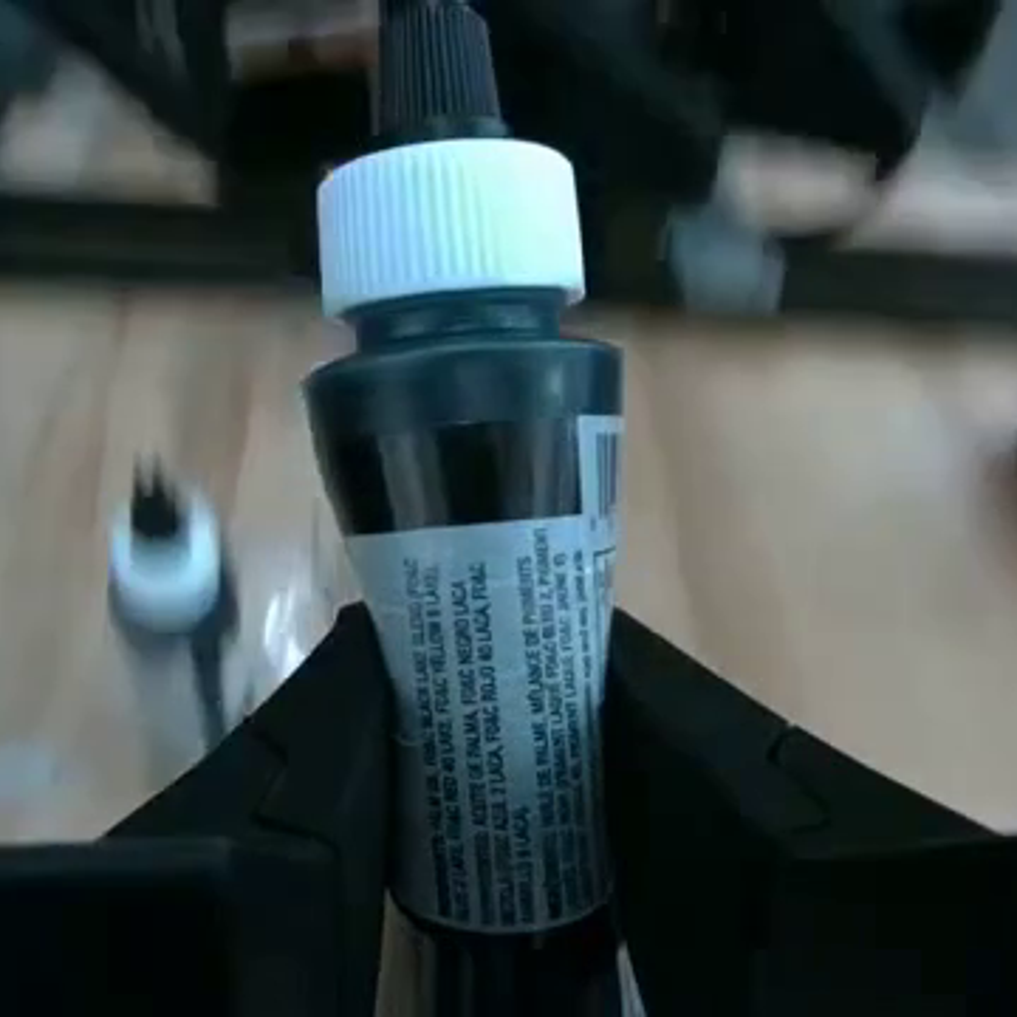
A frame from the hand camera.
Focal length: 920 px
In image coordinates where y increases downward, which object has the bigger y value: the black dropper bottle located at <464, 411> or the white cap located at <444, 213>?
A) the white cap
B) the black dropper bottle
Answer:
B
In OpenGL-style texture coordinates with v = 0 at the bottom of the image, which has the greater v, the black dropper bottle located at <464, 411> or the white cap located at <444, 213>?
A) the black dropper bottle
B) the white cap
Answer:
B
